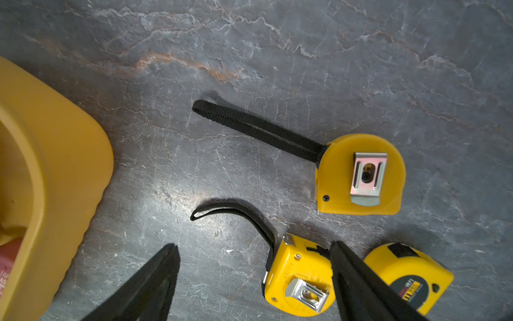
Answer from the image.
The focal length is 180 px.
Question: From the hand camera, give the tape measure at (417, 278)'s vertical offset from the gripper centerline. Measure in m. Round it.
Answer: down by 0.05

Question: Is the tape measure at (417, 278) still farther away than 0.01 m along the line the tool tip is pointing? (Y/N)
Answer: Y.

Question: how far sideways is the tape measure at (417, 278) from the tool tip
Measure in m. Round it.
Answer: right by 0.13

